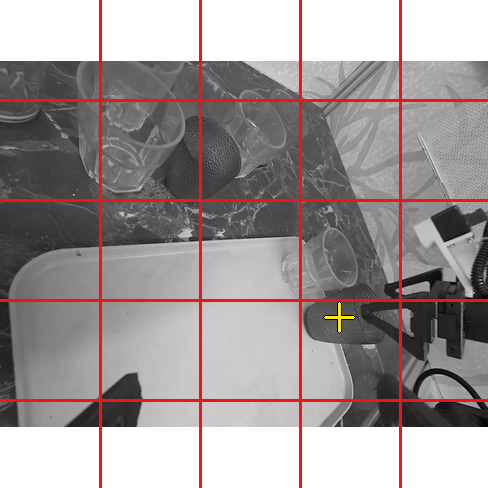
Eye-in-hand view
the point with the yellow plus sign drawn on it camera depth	12.6 in.
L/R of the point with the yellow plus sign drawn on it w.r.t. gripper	Right.
